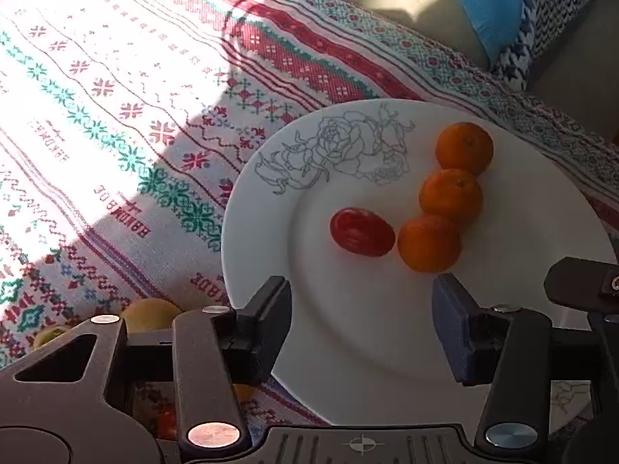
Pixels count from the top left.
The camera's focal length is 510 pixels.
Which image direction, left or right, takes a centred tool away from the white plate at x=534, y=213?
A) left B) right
A
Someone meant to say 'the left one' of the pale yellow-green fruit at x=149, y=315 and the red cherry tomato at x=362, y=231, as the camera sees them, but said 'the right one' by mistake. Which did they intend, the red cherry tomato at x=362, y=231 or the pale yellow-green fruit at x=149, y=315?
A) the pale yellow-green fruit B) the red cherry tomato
A
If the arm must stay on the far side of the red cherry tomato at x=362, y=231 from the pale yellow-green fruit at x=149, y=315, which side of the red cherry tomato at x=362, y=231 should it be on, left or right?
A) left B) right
B
